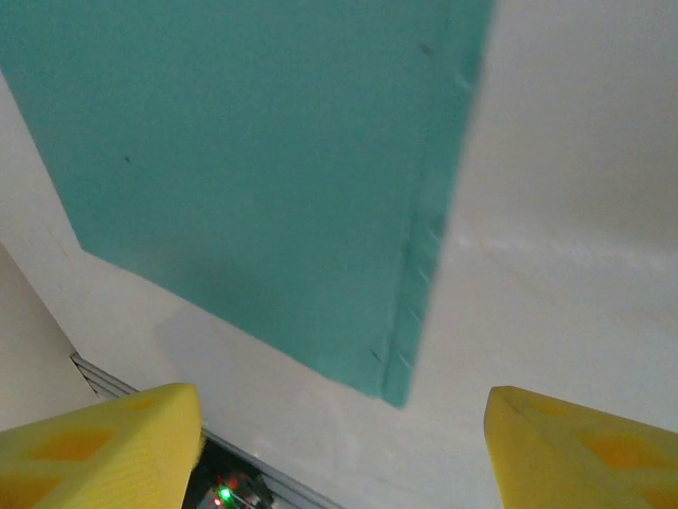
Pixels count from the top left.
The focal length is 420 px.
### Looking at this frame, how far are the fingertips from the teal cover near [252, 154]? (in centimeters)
10.6 centimeters

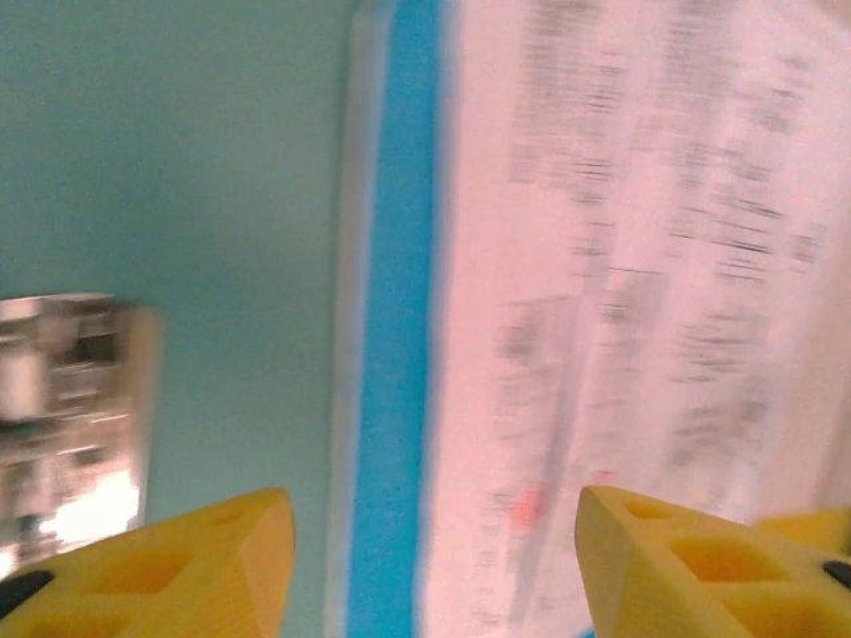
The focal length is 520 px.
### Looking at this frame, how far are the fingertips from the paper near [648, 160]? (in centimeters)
17.0 centimeters

